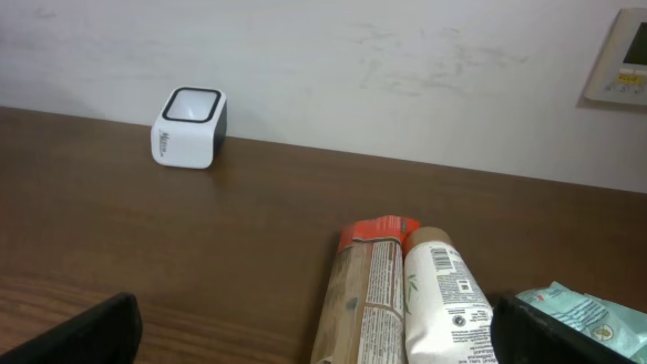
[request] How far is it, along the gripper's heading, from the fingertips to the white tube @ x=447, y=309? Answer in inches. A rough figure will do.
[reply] Close to 4 inches.
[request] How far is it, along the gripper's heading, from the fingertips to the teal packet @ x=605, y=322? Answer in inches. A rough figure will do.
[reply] Close to 4 inches.
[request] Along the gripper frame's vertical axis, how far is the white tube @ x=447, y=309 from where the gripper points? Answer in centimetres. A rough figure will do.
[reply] It's 10 centimetres down in the gripper's frame.
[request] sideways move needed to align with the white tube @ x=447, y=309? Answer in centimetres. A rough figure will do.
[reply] 9 centimetres right or so.
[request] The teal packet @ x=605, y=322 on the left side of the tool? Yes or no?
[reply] No
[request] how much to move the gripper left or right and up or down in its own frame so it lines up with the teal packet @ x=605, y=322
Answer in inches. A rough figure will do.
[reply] It's 8 inches right and 5 inches down.
